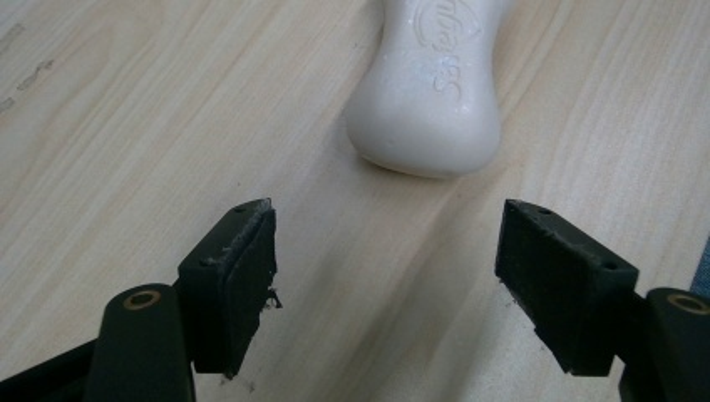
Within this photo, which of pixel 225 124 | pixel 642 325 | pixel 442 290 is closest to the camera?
pixel 642 325

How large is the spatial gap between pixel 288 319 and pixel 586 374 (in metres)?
0.090

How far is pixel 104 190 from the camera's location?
0.143 meters

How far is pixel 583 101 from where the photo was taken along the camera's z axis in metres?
0.145

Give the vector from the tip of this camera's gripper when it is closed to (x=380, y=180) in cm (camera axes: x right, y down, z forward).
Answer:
(0.0, -1.6, 2.6)

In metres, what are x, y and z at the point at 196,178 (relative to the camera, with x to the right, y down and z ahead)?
(-0.062, -0.009, 0.143)

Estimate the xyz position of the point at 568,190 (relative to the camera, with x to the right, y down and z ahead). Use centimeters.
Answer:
(8.0, -0.4, 13.5)

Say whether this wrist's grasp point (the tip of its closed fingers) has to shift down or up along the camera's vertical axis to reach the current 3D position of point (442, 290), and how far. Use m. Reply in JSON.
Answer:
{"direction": "down", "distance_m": 0.024}

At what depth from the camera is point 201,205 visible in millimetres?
140

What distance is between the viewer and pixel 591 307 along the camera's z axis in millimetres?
67

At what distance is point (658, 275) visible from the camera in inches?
4.96

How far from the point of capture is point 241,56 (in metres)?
0.157

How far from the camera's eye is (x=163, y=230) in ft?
0.453

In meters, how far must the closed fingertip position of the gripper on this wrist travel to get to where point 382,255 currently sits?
0.022

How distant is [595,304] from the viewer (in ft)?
0.219

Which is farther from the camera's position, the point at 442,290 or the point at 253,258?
the point at 442,290

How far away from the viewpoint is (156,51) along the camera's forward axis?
15.9cm

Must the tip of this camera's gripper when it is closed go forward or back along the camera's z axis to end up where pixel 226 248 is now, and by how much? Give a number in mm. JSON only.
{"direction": "back", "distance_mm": 41}

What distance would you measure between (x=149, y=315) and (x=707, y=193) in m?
0.180

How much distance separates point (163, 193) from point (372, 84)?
91mm

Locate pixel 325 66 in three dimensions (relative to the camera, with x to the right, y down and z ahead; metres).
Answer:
(-0.013, -0.057, 0.154)

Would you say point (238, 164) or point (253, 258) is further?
point (238, 164)

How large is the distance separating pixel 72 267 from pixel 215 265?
107 millimetres

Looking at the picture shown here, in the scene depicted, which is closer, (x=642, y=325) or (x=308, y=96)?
(x=642, y=325)

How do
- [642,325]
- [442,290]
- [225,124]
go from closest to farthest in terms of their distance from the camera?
[642,325] < [442,290] < [225,124]

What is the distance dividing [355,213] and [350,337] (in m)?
0.044

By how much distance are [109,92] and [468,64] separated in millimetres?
147
